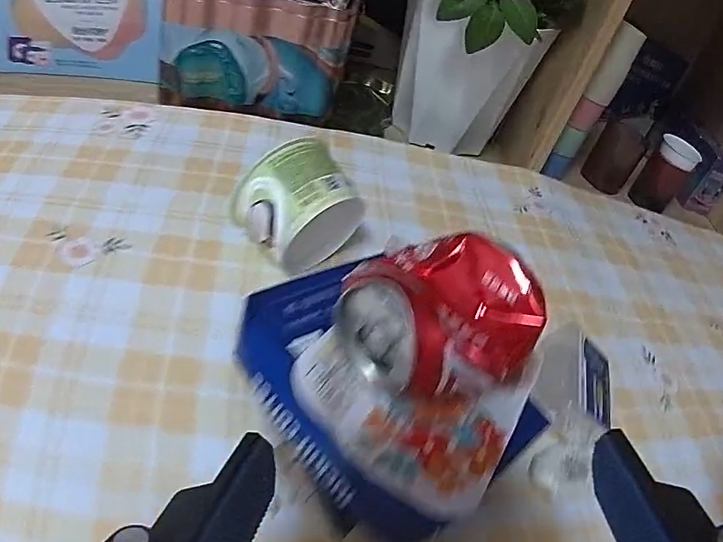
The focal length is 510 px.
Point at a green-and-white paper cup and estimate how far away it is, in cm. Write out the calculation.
Position in the image: (302, 202)
Endpoints: (260, 244), (338, 166)
Apparent size = √((338 - 260)² + (244 - 166)²) = 110 px
Physical size ≈ 7.1 cm
Depth = focal length · physical size / apparent size = 510 · 7.1 / 110 = 32.9 cm
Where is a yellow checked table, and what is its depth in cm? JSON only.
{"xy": [19, 289], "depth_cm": 25.4}
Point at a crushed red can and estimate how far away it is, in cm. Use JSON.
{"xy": [459, 322], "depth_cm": 23.5}
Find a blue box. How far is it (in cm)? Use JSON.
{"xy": [302, 397], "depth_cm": 22.0}
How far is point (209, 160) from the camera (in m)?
0.40
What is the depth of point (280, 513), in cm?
23.6
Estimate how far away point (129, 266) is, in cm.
30.1
